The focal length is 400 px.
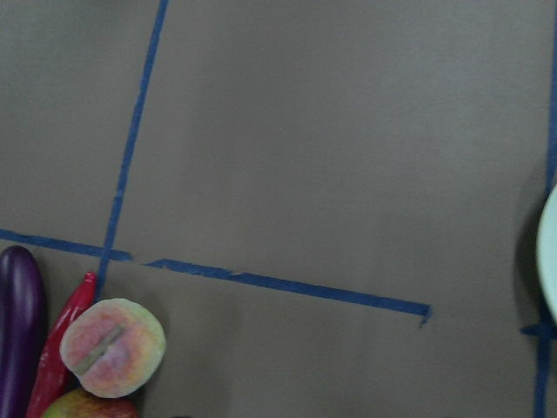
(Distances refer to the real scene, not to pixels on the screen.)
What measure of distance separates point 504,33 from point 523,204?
16.6cm

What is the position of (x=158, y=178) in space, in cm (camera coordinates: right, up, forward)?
(-12.2, 2.9, 40.6)

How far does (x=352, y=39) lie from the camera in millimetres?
403

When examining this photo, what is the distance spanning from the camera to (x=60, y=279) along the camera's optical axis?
40.1 cm

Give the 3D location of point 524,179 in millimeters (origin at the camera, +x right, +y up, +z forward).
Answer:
(215, 24, 353)

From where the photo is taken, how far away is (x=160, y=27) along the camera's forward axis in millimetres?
440

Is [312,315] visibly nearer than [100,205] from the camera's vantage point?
Yes

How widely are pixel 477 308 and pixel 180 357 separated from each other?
0.867ft

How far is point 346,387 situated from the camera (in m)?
0.343

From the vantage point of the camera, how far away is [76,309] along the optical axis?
0.363m

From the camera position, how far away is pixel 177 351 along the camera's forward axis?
0.370m

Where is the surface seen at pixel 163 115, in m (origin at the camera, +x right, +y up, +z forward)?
(-0.121, 0.096, 0.418)

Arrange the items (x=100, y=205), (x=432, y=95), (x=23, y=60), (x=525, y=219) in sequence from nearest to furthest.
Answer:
(x=525, y=219) < (x=432, y=95) < (x=100, y=205) < (x=23, y=60)

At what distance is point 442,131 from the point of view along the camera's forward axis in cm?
37.3

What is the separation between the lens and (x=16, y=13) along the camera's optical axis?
1.559 feet

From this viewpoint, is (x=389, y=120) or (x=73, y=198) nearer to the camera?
(x=389, y=120)

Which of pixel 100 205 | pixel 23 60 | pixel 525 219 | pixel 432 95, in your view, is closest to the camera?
pixel 525 219

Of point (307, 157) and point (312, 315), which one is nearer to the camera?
point (312, 315)

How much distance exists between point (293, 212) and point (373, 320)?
0.119m

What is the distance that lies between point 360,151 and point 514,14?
200mm

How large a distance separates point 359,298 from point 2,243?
36.8cm

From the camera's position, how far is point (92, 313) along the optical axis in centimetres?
32.4

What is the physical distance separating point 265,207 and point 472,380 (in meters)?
0.230
